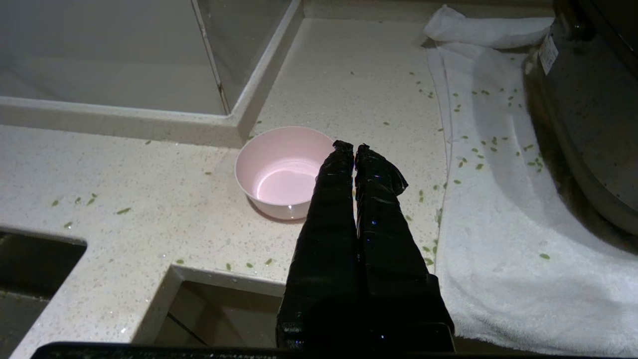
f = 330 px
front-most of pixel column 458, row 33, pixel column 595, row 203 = pixel column 595, row 203
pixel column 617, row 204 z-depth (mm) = 319
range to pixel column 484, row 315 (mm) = 303
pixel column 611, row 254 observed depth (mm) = 335
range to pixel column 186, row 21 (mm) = 336
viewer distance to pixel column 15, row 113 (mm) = 474
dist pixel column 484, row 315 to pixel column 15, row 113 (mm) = 668
